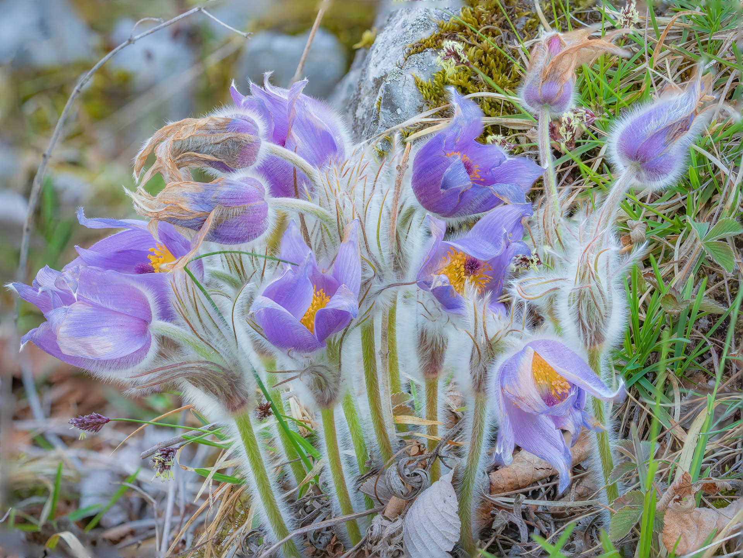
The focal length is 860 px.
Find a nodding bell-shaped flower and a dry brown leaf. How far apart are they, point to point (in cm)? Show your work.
Nodding bell-shaped flower: at (545, 402), depth ≈ 29.4 cm
Dry brown leaf: at (533, 468), depth ≈ 36.3 cm
Gap in the image plane ≈ 3.9 cm
Depth gap = 36.3 - 29.4 = 6.9 cm
Distance = √(gap in the image plane² + depth gap²) = √(3.9² + 6.9²) = 7.9 cm
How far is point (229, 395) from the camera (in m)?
0.304
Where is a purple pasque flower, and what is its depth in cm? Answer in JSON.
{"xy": [91, 317], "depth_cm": 28.8}
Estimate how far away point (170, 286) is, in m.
0.299
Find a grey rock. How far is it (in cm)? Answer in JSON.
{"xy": [289, 59], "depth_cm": 77.9}
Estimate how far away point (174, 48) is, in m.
0.960
